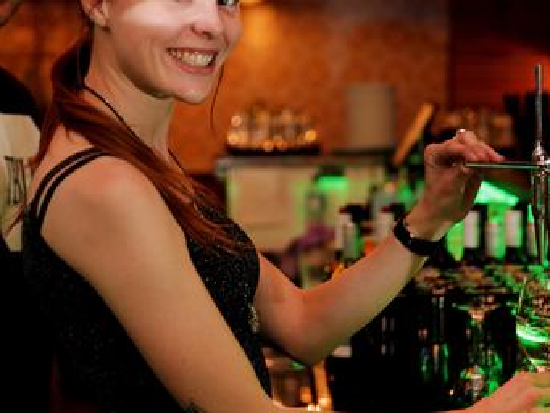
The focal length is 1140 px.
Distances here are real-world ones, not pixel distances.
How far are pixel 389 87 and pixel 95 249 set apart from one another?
5.61 m

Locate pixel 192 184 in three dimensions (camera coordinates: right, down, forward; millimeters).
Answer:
(-130, -35, 1825)

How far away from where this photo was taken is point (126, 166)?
153cm

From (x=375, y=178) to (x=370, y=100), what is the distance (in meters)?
0.95

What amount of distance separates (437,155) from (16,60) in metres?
5.62

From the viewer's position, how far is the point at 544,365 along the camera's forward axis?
5.82ft

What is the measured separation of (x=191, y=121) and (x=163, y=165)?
5.64 m

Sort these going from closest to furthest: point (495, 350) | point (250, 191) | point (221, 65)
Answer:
point (221, 65), point (495, 350), point (250, 191)

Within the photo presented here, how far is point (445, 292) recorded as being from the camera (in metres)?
2.32

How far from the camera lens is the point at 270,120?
670 cm

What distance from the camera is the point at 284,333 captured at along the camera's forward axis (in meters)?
2.03

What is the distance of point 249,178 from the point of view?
20.9 feet

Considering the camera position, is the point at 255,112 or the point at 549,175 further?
the point at 255,112

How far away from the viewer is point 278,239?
20.8ft

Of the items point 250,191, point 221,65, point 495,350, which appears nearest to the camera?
point 221,65

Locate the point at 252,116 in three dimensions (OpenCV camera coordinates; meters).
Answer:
(-0.13, -0.52, 6.69)

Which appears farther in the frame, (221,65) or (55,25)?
(55,25)

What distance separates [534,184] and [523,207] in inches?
61.6

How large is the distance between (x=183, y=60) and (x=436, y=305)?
0.90 meters

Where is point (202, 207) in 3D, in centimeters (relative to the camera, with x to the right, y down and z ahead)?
(-11, 0, 173)

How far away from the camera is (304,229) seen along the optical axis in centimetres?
633

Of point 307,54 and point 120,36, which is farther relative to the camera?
point 307,54

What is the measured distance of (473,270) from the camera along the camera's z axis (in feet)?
8.54
